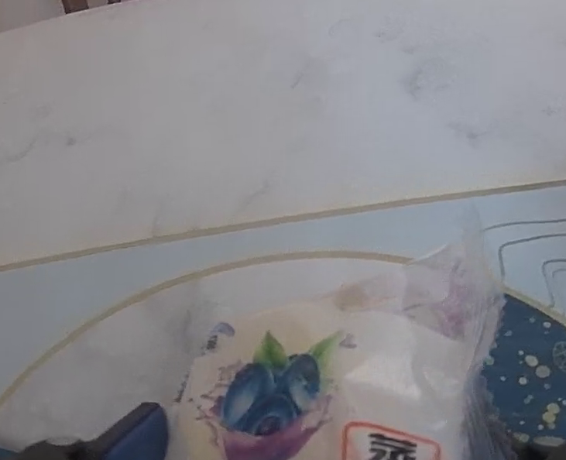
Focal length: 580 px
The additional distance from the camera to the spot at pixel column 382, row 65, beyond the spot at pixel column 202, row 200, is 0.07 m.
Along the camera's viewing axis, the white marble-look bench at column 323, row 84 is 0.31 m out.
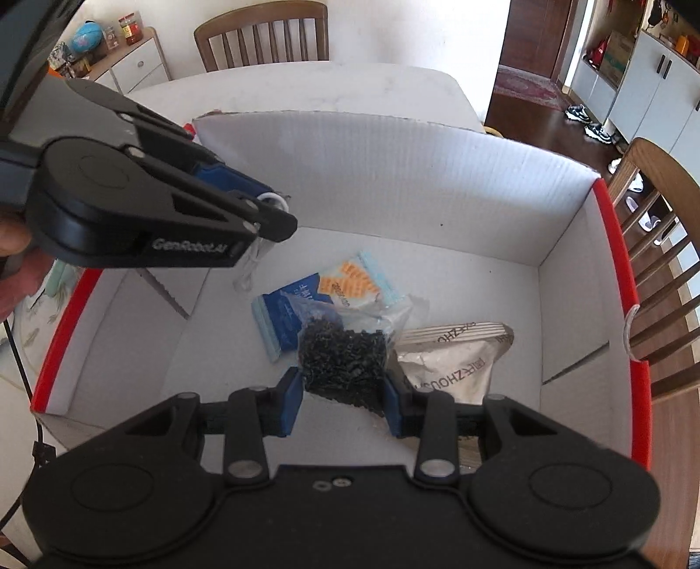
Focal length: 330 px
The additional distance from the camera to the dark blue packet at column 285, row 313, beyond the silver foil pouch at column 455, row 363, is 0.05 m.
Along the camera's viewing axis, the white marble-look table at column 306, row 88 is 0.39 m out.
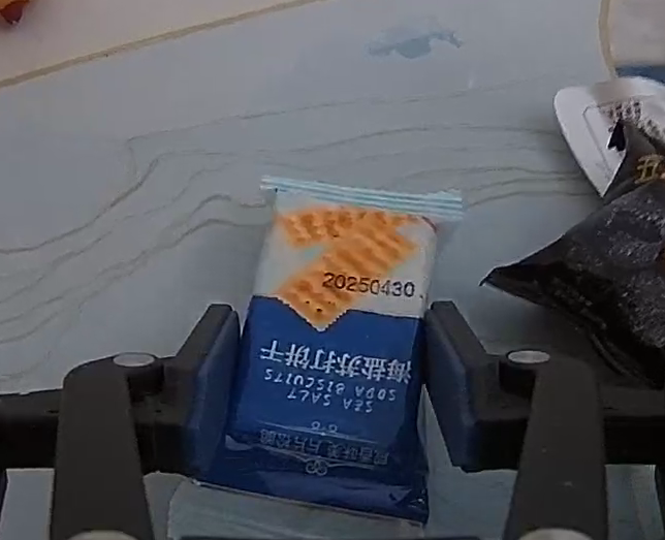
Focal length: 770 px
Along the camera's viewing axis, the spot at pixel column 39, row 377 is 0.18 m out.
